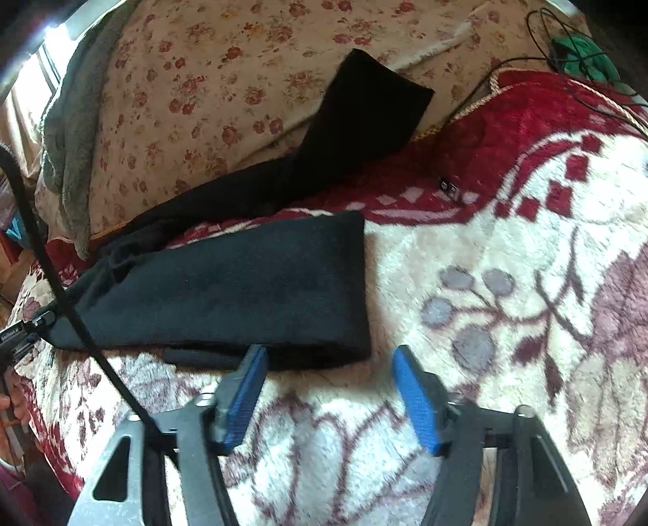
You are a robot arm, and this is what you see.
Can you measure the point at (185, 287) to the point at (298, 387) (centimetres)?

roughly 10.9 cm

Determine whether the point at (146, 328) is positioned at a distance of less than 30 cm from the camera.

Yes.

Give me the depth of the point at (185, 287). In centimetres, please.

Roughly 16.2 cm.

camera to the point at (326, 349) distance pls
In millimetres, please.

Looks like 119 mm.

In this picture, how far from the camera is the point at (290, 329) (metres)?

Looks like 0.121 m.

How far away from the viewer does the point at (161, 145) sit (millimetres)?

Somewhere near 284 mm.

